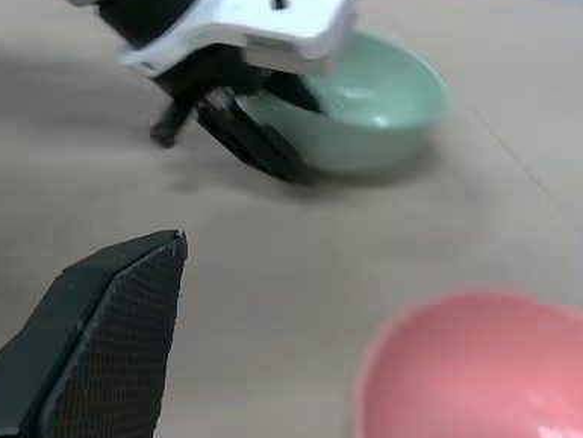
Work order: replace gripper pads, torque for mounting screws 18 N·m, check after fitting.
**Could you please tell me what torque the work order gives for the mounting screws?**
18 N·m

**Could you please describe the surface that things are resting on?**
A plain, light greyish-beige surface

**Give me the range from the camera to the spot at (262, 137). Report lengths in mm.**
323 mm.

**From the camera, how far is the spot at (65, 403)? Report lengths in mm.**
64 mm.

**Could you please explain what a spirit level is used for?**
A spirit level is used to check whether a surface is truly horizontal or vertical.

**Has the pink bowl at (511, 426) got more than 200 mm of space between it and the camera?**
Yep.

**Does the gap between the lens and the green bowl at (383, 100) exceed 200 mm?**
Yep.

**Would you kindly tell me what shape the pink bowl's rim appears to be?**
The pink bowl's rim appears to be rounded.

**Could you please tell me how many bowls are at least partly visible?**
Two bowls

